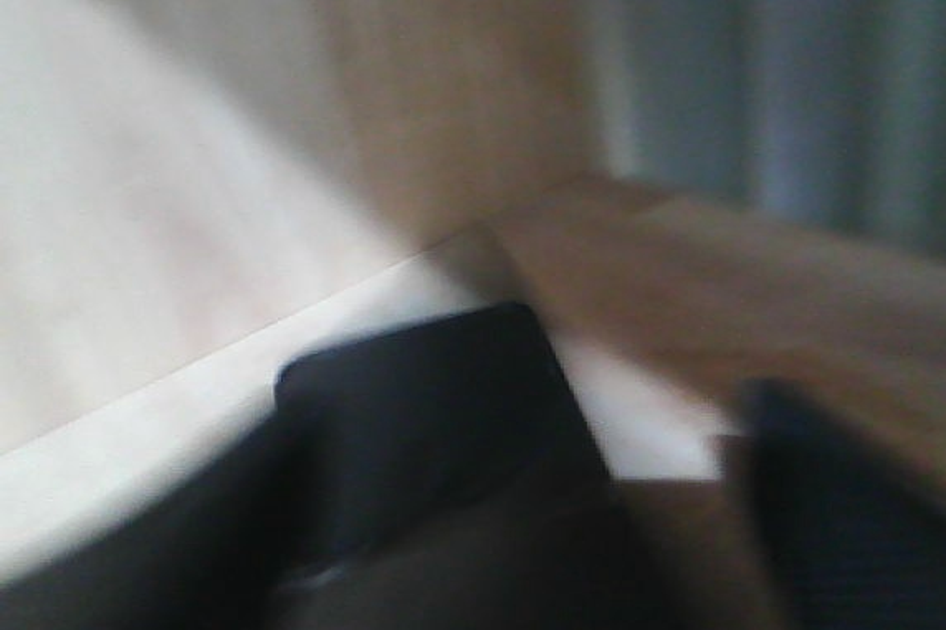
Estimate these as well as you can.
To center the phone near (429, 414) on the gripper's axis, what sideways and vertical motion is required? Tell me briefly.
Shift 2.6 cm left and 5.0 cm down.
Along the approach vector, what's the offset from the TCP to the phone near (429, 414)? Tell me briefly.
Approx. 8.3 cm.
